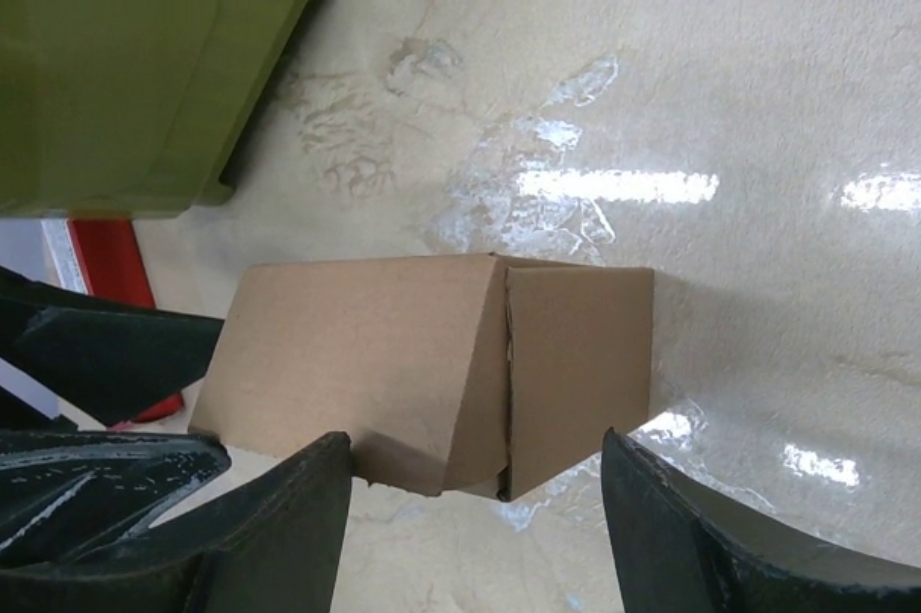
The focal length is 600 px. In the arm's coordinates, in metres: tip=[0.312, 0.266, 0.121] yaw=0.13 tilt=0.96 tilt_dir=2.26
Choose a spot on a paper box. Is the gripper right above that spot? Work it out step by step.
Paper box: pixel (426, 371)
Spot straight below the gripper: (476, 444)
Gap right in the picture ≈ -0.008 m
Gap up in the picture ≈ 0.019 m
Picture right, in the arm's axes = (cos(yaw), sin(yaw)) = (cos(0.13), sin(0.13)) = (0.992, 0.130)
Picture up, in the arm's axes = (-sin(yaw), cos(yaw)) = (-0.130, 0.992)
Move = gap right × picture right + gap up × picture up = -0.008 × (0.992, 0.130) + 0.019 × (-0.130, 0.992) = (-0.010, 0.018) m
Target = tip + move = (0.312, 0.266) + (-0.010, 0.018) = (0.302, 0.284) m
Distance to move = √((-0.010)² + 0.018²) = 0.021 m
Lined up (within 0.02 m)? 0.021 ≥ 0.02, so no
